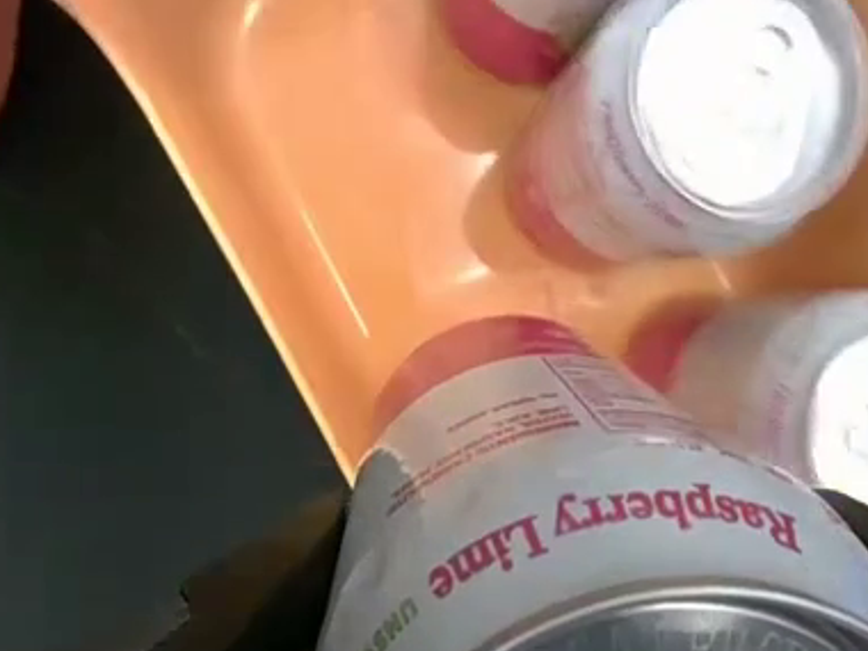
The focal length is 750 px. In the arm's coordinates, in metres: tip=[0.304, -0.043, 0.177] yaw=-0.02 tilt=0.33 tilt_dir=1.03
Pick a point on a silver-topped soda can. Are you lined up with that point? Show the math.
Silver-topped soda can: at (615, 640)
Spot straight below the gripper: (560, 531)
Offset right in the image ≈ -0.009 m, ignoring height (the point only appears right of the landing spot because of the viewpoint)
Offset up in the image ≈ 0.003 m
Image right, in the arm's axes = (cos(yaw), sin(yaw)) = (cos(-0.02), sin(-0.02)) = (1.000, -0.020)
Image up, in the arm's axes = (-sin(yaw), cos(yaw)) = (0.020, 1.000)
Move = offset right · image right + offset up · image up = -0.009 · (1.000, -0.020) + 0.003 · (0.020, 1.000) = (-0.009, 0.003) m
Target = tip + move = (0.304, -0.043) + (-0.009, 0.003) = (0.295, -0.040) m
Distance to move = √((-0.009)² + 0.003²) = 0.009 m
Lined up (within 0.02 m)? 0.009 < 0.02, so yes
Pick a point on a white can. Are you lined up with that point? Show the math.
White can: at (519, 28)
Spot straight below the gripper: (560, 531)
Offset right in the image ≈ 0.015 m, ignoring height (the point only appears left of the landing spot because of the viewpoint)
Offset up in the image ≈ 0.115 m
Image right, in the arm's axes = (cos(yaw), sin(yaw)) = (cos(-0.02), sin(-0.02)) = (1.000, -0.020)
Image up, in the arm's axes = (-sin(yaw), cos(yaw)) = (0.020, 1.000)
Move = offset right · image right + offset up · image up = 0.015 · (1.000, -0.020) + 0.115 · (0.020, 1.000) = (0.017, 0.115) m
Target = tip + move = (0.304, -0.043) + (0.017, 0.115) = (0.321, 0.072) m
Distance to move = √(0.017² + 0.115²) = 0.116 m
Lined up (within 0.02 m)? 0.116 ≥ 0.02, so no
